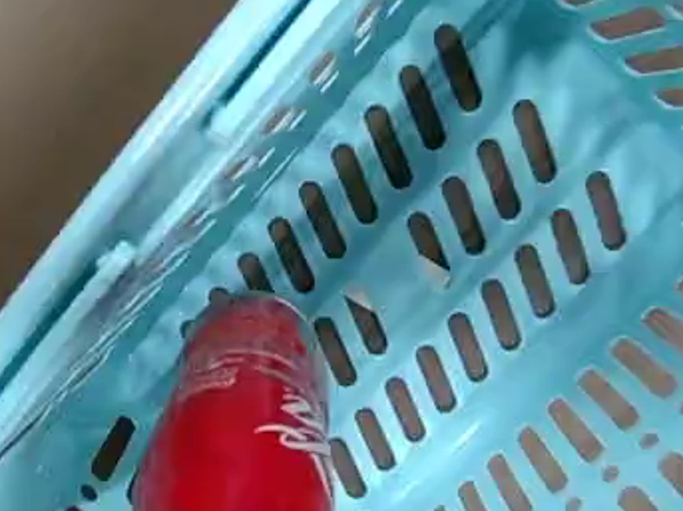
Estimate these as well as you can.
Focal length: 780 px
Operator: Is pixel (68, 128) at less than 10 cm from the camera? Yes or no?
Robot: no
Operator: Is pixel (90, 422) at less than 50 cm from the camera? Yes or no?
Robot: yes
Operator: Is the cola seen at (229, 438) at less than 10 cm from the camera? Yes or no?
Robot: no
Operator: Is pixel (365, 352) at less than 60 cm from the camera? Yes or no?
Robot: yes
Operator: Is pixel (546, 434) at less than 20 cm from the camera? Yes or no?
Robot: no
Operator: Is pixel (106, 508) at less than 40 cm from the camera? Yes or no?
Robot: yes
